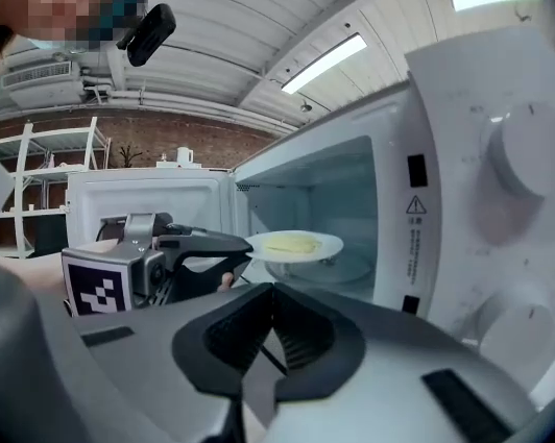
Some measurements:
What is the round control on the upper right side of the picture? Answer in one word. Knob
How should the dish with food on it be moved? Keep it level and move slowly.
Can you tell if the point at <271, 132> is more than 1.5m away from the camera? yes
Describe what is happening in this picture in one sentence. A hand-held gripper is holding a white plate with something pale yellow on it at the opening of a white microwave with its door open.
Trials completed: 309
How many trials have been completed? 309 trials
